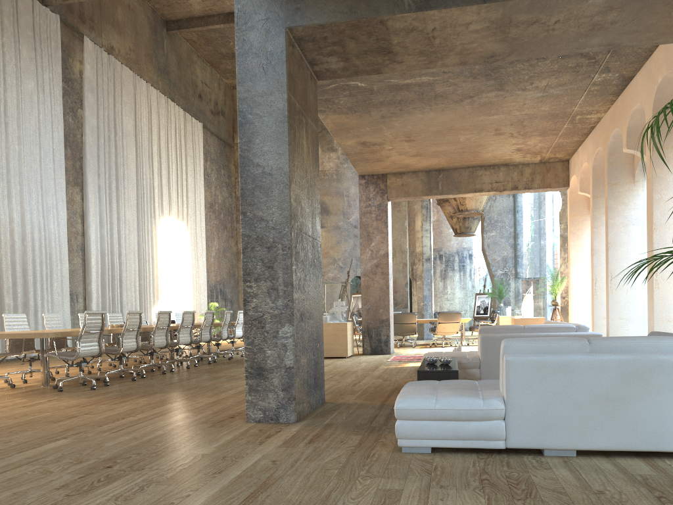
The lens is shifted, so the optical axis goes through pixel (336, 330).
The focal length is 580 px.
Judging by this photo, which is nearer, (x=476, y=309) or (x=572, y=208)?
(x=572, y=208)

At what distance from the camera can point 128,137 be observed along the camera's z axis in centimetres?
1788

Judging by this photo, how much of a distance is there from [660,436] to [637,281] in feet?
20.1

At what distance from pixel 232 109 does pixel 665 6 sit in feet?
81.7

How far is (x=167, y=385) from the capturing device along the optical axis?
772cm

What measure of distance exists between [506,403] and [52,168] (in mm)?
14362

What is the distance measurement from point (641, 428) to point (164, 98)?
67.3ft

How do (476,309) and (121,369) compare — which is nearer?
(121,369)

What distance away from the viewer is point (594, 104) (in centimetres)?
838

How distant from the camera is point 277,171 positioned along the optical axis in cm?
480

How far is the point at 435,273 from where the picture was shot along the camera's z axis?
998 inches

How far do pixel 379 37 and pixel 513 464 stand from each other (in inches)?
146

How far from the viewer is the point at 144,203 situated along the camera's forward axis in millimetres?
18727

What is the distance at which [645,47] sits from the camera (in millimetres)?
6583

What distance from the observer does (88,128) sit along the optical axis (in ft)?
52.2

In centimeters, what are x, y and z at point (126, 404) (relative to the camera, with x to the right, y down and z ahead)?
(-223, 78, 615)

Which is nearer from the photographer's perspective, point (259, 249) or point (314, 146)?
point (259, 249)

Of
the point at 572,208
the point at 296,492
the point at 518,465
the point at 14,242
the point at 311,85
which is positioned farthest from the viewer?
the point at 14,242

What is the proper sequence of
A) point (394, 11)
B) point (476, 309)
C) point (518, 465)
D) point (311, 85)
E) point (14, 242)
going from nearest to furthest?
point (518, 465) < point (394, 11) < point (311, 85) < point (14, 242) < point (476, 309)

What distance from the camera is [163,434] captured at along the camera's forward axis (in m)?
4.48

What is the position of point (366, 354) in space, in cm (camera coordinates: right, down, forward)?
(65, 52, 1248)

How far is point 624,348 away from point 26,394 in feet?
21.8

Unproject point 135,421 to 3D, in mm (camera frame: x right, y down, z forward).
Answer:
(-1783, 801, 5112)
